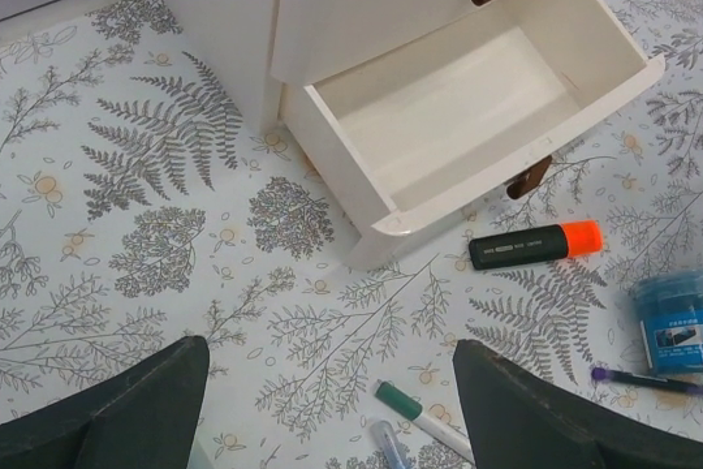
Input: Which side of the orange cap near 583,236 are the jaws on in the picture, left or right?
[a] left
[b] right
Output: [a] left
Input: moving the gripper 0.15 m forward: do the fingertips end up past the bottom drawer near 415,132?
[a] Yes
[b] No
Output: [b] No
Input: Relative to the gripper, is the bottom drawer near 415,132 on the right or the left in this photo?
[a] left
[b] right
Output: [b] right
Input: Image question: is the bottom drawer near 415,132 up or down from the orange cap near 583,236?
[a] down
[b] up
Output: [b] up
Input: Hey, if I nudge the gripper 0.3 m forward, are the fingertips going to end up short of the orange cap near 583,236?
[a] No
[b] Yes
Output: [a] No
